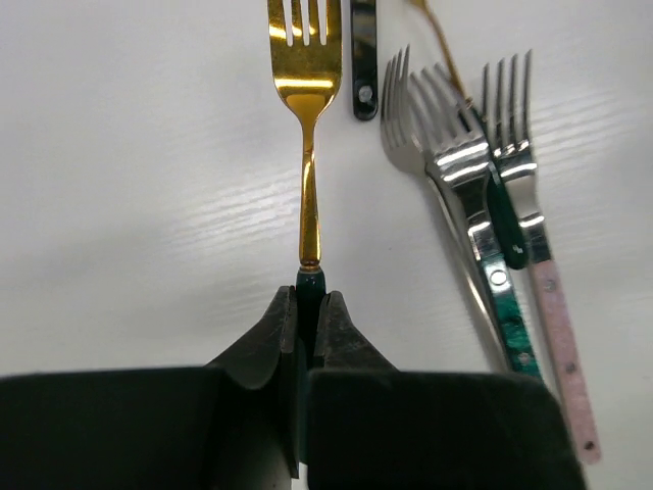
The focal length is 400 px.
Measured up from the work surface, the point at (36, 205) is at 0.0 centimeters.
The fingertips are 6.1 centimeters off the work surface.
